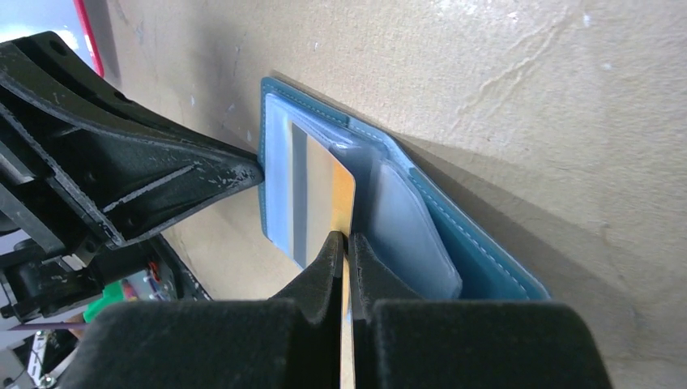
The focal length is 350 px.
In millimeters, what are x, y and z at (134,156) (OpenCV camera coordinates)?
(-107, -22, 172)

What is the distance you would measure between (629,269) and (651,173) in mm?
27

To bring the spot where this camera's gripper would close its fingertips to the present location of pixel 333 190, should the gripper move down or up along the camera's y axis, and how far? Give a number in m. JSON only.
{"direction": "up", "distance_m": 0.020}

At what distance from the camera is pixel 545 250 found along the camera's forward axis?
108 mm

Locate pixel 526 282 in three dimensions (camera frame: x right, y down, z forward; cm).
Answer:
(5.4, 2.5, 10.8)

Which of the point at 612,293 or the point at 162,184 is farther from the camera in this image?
the point at 162,184

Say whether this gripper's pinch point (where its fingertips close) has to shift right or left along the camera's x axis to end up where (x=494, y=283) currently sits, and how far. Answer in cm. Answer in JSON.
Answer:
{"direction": "right", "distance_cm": 4.8}

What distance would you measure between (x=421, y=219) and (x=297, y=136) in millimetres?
69

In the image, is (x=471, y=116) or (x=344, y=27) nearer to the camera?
(x=471, y=116)

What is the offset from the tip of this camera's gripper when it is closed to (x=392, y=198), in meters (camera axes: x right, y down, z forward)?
(0.017, -0.016, -0.019)

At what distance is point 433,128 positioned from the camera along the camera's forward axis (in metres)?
0.120

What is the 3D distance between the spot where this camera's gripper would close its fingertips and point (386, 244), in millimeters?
20

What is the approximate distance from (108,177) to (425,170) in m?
0.155

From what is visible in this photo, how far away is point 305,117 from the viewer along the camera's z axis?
15.2 centimetres

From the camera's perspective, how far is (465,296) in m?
0.122

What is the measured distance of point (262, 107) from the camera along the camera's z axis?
18.1 centimetres

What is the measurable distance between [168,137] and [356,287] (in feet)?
0.447

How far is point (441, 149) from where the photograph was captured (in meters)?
0.121

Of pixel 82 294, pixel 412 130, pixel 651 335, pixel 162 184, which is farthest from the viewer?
pixel 82 294

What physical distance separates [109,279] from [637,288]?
505 millimetres

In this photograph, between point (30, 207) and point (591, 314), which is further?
point (30, 207)

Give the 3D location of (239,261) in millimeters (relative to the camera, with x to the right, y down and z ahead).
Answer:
(-90, 50, 287)

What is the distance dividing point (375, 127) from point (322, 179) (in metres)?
0.033

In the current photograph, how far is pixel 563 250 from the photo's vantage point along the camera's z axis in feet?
0.340

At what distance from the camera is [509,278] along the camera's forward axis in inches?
4.32

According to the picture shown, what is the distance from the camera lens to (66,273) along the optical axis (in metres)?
0.390

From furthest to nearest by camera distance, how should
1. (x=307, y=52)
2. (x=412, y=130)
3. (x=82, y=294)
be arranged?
1. (x=82, y=294)
2. (x=307, y=52)
3. (x=412, y=130)
